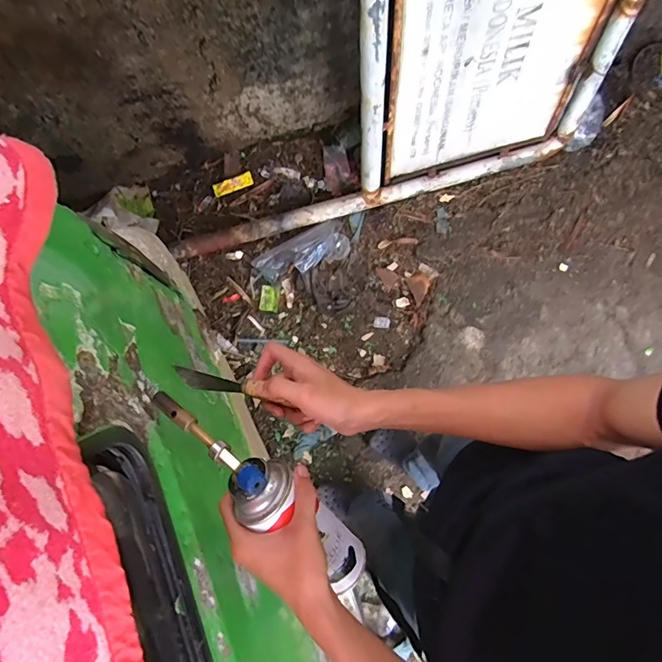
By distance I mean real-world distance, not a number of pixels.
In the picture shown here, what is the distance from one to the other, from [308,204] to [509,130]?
620mm

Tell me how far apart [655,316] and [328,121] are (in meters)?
1.152

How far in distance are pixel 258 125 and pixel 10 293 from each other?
113.6 cm

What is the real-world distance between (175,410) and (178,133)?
105.0 centimetres

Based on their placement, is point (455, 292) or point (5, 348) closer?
point (5, 348)

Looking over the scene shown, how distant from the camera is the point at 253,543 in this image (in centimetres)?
40.3

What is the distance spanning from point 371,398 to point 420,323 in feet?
3.198

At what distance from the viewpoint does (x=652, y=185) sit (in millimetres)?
1377

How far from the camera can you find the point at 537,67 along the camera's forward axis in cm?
113.0

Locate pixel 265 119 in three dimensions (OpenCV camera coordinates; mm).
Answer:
(-188, -605, 1286)

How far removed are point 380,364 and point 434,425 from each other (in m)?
0.947

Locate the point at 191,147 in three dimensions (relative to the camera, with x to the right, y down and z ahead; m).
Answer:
(-0.403, -0.532, 1.302)

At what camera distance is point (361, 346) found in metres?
1.400

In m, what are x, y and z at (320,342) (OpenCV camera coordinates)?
(-0.031, 0.036, 1.377)

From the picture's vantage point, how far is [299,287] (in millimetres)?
1404

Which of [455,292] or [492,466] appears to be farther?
[455,292]

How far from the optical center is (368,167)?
122.7 centimetres

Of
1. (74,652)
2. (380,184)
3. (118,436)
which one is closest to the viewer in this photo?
(74,652)

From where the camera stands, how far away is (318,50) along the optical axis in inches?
42.94

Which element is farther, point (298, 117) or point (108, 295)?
point (298, 117)

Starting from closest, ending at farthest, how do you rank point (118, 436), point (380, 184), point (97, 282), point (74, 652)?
1. point (74, 652)
2. point (118, 436)
3. point (97, 282)
4. point (380, 184)

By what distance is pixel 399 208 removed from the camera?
1.389 m

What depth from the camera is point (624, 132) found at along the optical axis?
4.629ft
